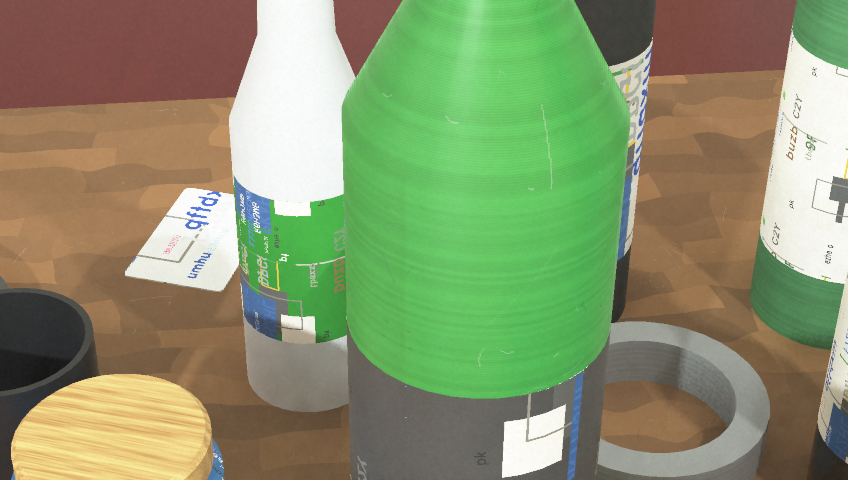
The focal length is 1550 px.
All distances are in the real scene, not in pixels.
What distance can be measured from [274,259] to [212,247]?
0.522 feet

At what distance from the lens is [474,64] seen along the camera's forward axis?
431mm

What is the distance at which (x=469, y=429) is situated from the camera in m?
0.486

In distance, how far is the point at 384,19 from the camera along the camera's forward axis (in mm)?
2462

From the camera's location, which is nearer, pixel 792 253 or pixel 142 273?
pixel 792 253

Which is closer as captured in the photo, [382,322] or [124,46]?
[382,322]

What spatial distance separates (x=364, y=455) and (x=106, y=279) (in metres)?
0.308

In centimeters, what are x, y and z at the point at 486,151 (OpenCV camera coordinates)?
(1.8, -2.5, 43.4)

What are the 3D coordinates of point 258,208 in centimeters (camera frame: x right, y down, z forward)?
(-7.0, -1.3, 65.0)

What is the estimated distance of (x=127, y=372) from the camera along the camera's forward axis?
2.393ft

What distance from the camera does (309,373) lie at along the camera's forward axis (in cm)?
69.4

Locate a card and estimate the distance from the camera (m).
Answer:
(192,243), 0.815 m

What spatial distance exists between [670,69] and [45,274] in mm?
1664

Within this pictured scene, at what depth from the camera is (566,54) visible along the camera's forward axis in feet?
1.440

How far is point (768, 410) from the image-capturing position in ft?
2.212

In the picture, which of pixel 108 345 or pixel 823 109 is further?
pixel 108 345

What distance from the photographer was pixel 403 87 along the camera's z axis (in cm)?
44.1

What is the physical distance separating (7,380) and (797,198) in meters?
0.364
